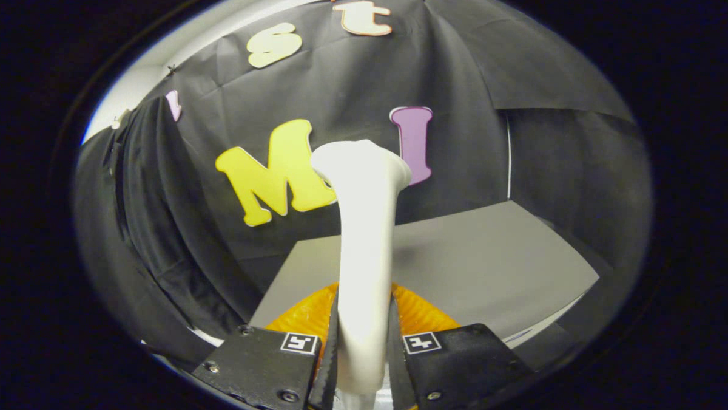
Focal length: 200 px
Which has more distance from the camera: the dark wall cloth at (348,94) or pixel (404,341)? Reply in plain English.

Of pixel (404,341) and the dark wall cloth at (348,94), the more remote from the camera is the dark wall cloth at (348,94).

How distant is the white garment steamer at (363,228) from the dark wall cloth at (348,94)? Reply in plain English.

From the dark wall cloth at (348,94) to the white garment steamer at (363,228) it is 509 millimeters.

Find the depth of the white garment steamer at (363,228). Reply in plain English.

Judging by eye, the white garment steamer at (363,228) is 133 millimeters from the camera.

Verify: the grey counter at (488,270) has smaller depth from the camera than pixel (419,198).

Yes

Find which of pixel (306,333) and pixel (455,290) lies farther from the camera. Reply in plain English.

Comparing pixel (455,290) and pixel (306,333), the more distant object is pixel (455,290).

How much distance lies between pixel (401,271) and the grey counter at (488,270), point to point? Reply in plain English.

Taking depth into account, pixel (401,271) and the grey counter at (488,270) are 119 millimeters apart.

